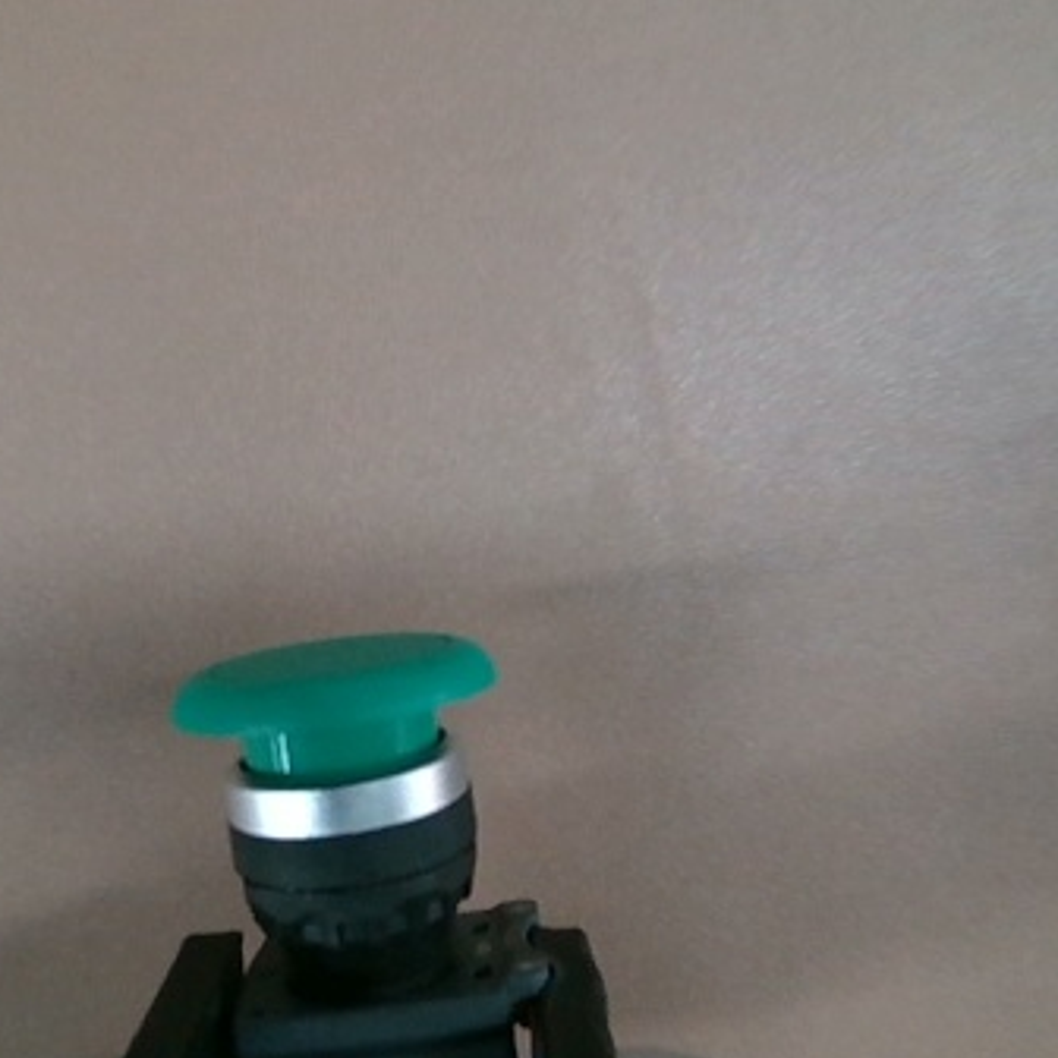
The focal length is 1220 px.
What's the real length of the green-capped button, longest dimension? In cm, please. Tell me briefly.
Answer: Probably 3.4 centimetres.
